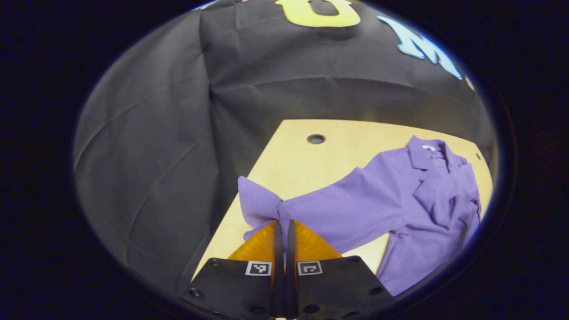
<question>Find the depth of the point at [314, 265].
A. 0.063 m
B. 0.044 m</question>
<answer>A</answer>
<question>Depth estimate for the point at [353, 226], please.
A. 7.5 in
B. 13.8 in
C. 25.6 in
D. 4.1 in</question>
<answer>A</answer>
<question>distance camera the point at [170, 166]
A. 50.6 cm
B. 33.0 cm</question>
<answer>A</answer>
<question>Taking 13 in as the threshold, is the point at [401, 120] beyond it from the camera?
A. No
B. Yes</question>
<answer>B</answer>
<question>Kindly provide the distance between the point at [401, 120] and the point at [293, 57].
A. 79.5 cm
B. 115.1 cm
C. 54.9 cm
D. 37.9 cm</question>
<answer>C</answer>
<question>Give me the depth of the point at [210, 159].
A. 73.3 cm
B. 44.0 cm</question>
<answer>A</answer>
